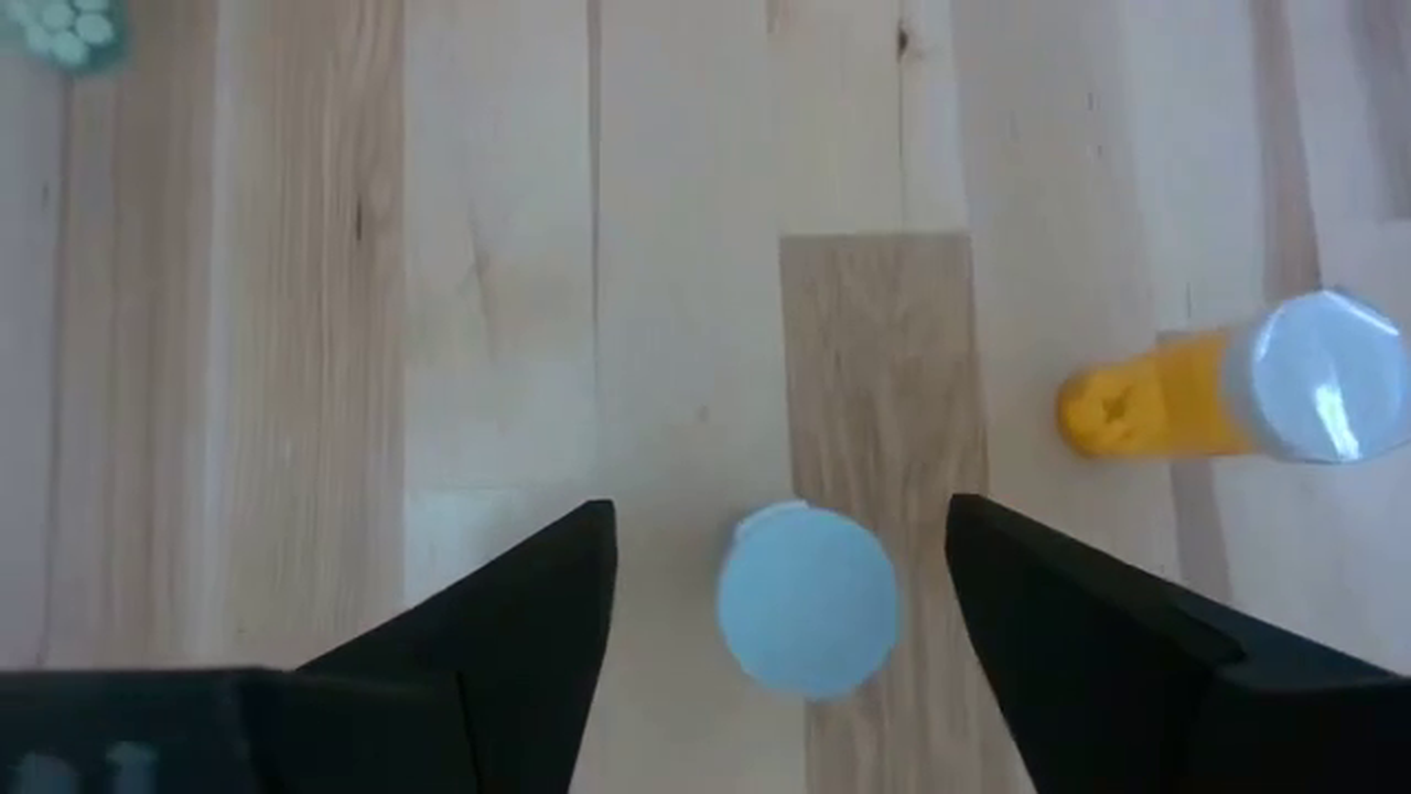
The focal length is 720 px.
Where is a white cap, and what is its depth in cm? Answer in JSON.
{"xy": [1315, 378], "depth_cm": 10.5}
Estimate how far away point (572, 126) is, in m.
0.172
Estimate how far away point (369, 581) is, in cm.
15.8
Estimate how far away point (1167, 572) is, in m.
0.166
